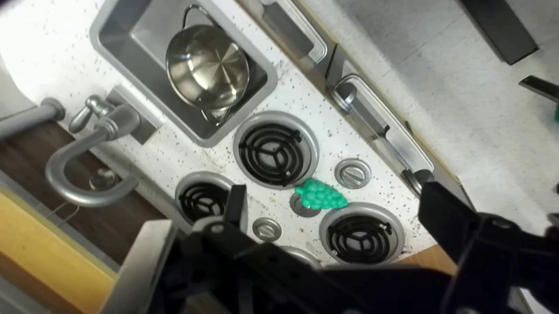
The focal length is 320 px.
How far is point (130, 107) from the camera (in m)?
0.51
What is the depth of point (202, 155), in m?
0.54
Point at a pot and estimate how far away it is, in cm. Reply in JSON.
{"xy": [207, 65], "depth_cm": 48.1}
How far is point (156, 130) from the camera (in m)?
0.52
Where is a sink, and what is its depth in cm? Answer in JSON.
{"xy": [143, 26], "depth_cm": 51.8}
